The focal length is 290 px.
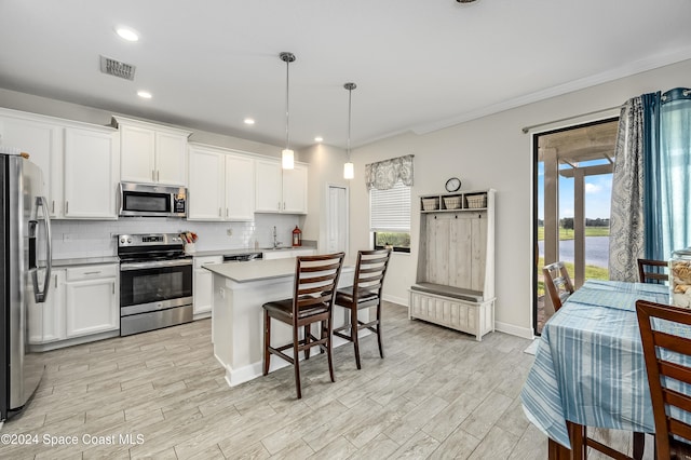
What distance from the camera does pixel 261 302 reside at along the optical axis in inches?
101

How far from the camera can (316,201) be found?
528cm

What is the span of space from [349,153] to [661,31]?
378 centimetres

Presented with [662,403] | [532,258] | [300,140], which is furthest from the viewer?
[300,140]

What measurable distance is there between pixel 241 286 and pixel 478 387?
2117mm

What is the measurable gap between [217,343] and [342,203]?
3384mm

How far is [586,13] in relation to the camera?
2.04 meters

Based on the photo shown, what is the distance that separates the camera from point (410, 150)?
15.1 ft

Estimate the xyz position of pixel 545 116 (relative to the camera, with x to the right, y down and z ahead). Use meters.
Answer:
(2.23, -1.27, 3.27)

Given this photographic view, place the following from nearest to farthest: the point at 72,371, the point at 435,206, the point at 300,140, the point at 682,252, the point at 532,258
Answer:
the point at 682,252 → the point at 72,371 → the point at 532,258 → the point at 435,206 → the point at 300,140

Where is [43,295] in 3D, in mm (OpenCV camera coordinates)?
(-2372, 513, 2305)

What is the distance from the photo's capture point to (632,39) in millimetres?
2314

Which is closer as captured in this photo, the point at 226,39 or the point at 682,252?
the point at 682,252

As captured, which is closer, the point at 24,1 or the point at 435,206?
the point at 24,1

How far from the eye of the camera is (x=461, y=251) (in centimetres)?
386

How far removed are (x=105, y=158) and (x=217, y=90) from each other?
162 centimetres

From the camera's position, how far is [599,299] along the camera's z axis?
1652 mm

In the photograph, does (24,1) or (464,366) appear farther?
(464,366)

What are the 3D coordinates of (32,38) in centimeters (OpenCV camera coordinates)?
(-247, -151, 231)

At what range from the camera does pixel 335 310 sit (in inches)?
124

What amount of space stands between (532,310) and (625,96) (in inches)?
91.6

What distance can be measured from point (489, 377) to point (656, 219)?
1965mm

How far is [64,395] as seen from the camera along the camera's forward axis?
2.26m
